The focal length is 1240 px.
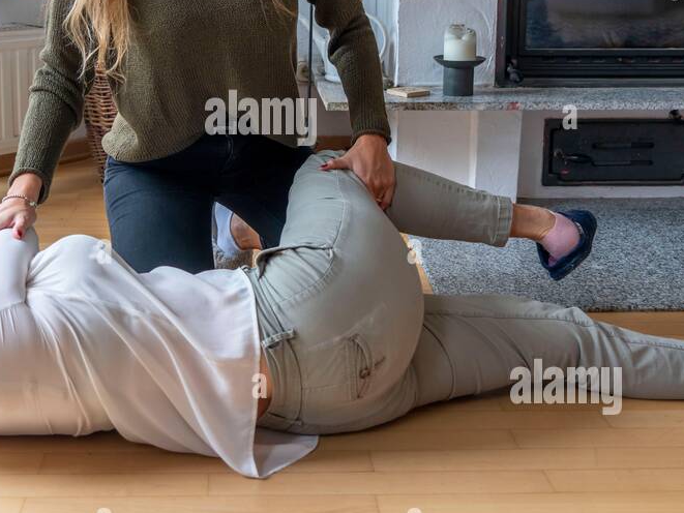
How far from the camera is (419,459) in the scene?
1959 millimetres

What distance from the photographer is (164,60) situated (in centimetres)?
211

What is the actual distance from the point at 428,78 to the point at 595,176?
22.0 inches

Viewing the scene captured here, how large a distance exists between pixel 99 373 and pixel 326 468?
1.24ft

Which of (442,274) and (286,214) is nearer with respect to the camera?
(286,214)

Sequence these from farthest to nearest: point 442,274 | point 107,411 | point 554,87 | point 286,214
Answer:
point 554,87, point 442,274, point 286,214, point 107,411

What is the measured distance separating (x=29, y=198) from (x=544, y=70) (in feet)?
5.94

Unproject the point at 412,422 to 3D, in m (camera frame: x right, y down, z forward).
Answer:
(0.11, 0.27, 2.08)

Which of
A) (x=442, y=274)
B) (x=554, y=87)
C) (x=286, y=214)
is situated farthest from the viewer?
(x=554, y=87)

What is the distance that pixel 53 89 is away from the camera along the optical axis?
209cm

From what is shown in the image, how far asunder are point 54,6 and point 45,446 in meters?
0.74

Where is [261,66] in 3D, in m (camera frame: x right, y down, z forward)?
(-0.14, -0.33, 2.14)

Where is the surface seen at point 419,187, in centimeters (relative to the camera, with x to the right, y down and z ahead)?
(14, -12, 222)

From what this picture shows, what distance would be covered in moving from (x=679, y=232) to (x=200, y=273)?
5.50 ft

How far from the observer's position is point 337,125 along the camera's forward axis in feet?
13.0

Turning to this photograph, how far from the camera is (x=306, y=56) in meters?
3.69

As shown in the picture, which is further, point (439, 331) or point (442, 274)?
point (442, 274)

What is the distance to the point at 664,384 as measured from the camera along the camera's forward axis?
214 cm

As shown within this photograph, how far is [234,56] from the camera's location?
212 cm

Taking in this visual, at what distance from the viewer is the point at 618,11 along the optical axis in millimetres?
3410

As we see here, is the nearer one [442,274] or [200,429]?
[200,429]

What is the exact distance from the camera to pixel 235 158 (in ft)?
7.18

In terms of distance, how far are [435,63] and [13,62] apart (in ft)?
3.88
